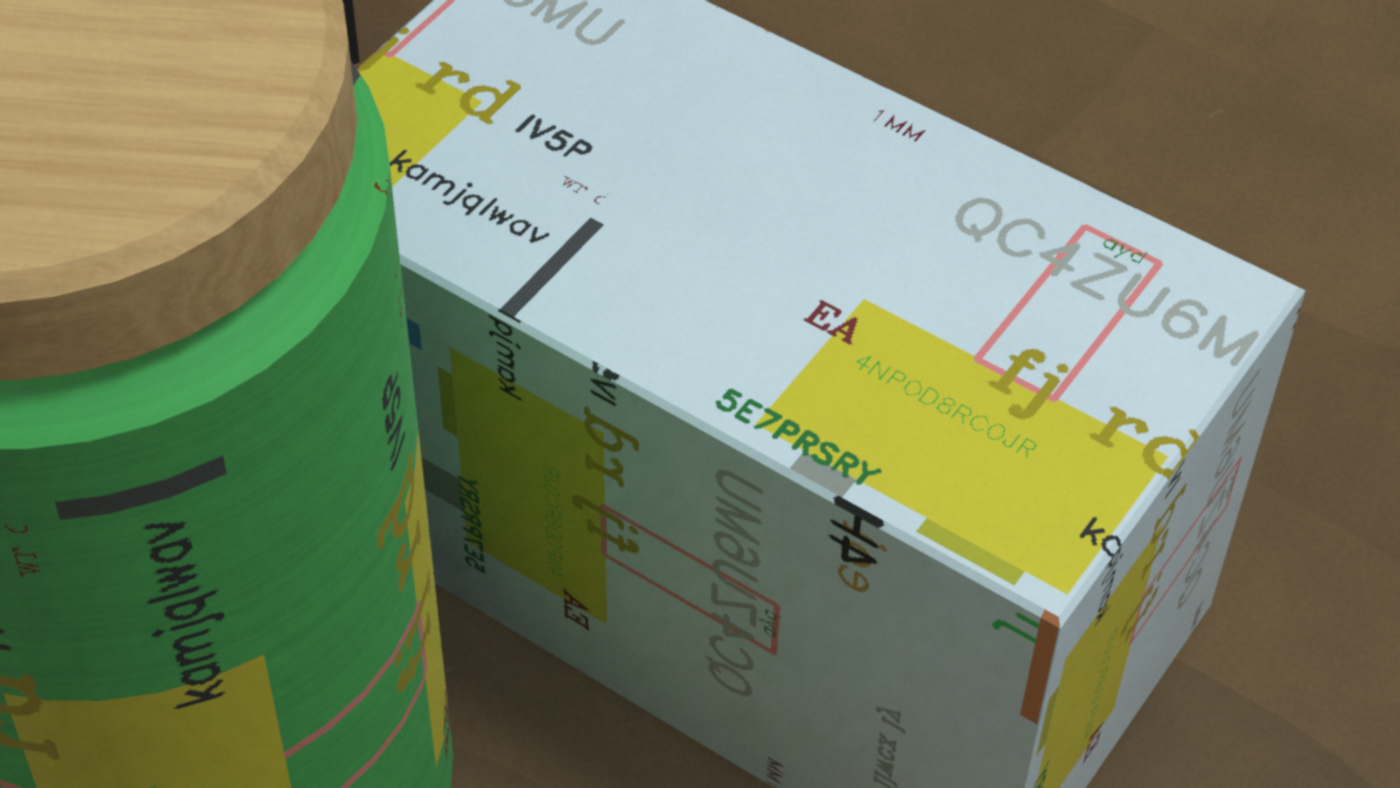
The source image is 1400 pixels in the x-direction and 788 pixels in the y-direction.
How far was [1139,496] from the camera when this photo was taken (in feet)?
1.026

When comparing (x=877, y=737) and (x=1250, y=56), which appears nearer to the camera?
(x=877, y=737)

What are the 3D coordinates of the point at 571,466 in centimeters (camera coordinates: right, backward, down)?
(-1.7, -34.4, 1.0)

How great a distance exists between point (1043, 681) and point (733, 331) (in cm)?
5.9

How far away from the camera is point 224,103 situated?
25.1 cm

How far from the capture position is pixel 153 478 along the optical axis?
0.845ft

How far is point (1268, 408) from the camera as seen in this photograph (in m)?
0.353

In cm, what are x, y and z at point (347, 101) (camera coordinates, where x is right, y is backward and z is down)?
(-3.5, -26.0, -2.9)

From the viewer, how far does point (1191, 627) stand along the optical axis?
0.385 m

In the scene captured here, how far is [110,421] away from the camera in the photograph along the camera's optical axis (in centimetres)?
25.1

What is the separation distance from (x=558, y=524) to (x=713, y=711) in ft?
0.116

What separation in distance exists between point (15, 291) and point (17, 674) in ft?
0.197

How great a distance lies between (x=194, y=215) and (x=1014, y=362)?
0.121 metres

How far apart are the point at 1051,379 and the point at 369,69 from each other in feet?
0.342

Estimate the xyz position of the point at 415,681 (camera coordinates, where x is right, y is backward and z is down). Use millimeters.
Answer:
(-36, -326, 36)

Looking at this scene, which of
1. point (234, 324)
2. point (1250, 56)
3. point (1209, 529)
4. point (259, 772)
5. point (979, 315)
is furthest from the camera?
point (1250, 56)

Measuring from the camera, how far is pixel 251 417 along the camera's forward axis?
260mm

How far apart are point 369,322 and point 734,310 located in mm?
70

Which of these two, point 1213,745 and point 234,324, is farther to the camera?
point 1213,745

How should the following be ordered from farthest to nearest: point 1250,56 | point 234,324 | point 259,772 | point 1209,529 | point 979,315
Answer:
point 1250,56 → point 1209,529 → point 979,315 → point 259,772 → point 234,324

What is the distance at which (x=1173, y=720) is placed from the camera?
1.244 feet

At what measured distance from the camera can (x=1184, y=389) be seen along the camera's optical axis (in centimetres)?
32.3
